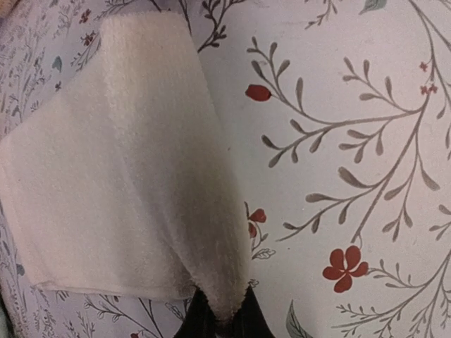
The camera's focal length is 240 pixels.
Robot self-check: advance 2.1 cm in gripper direction; still short of the cream terry towel near <121, 198>?
yes
What move in the plane perpendicular to the gripper's axis makes the tool tip face the cream terry towel near <121, 198> head-on?
Move the gripper 5.5 cm to the left and 2.0 cm up.
